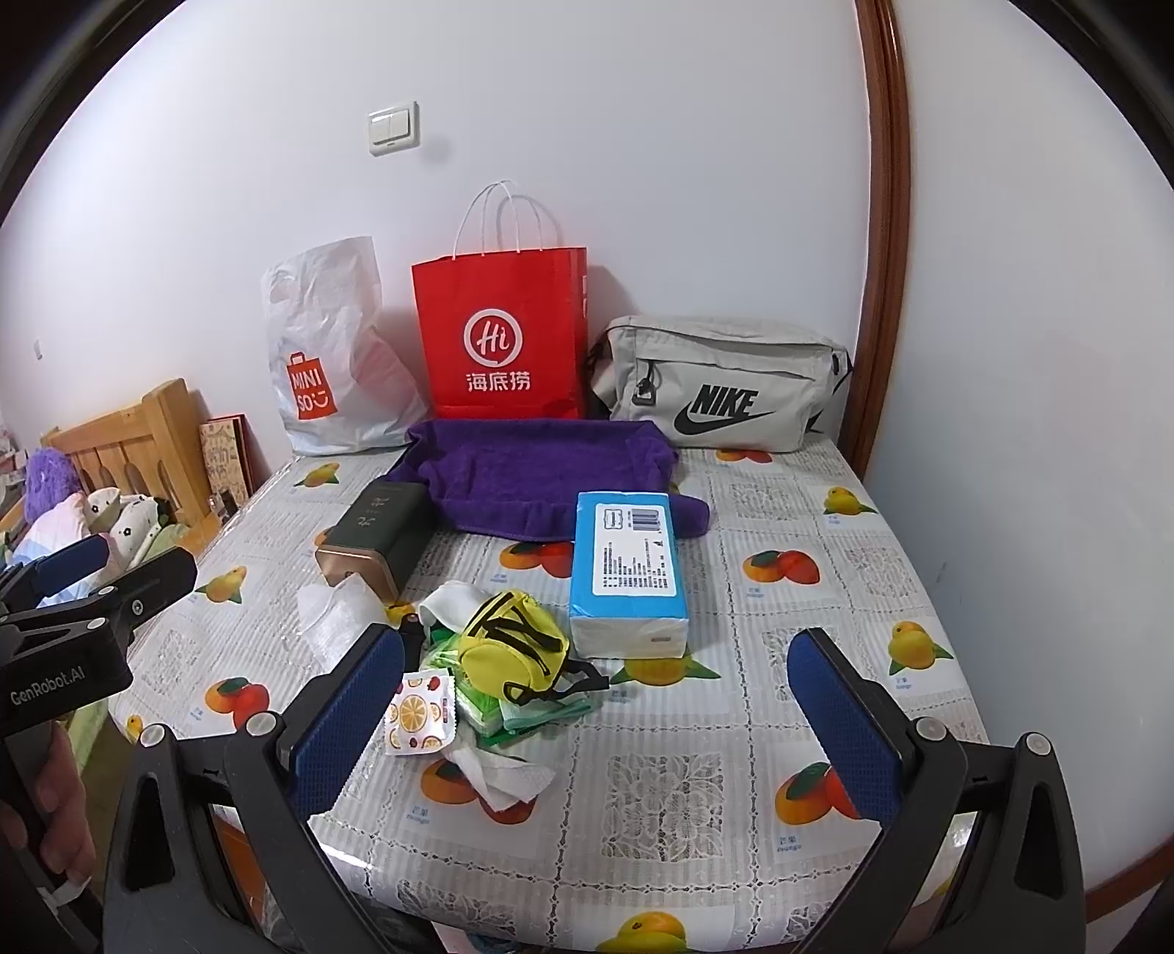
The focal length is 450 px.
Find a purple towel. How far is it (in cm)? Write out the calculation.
Location: (499, 478)
Opposite edges: (390, 480), (669, 480)
Size in the image = 669 - 390 = 279 px
Actual size ≈ 34.1 cm
Depth = focal length · actual size / size in the image = 450 · 34.1 / 279 = 55.0 cm
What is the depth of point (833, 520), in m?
0.496
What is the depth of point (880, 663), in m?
0.324
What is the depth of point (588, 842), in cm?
22.3
